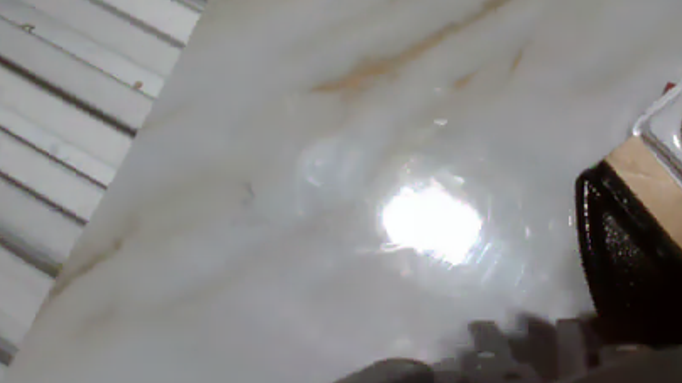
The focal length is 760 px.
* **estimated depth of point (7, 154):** 371 millimetres
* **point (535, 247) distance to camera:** 335 millimetres
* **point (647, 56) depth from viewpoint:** 333 millimetres
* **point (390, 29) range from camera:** 349 millimetres
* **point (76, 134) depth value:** 367 millimetres
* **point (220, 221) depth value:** 354 millimetres
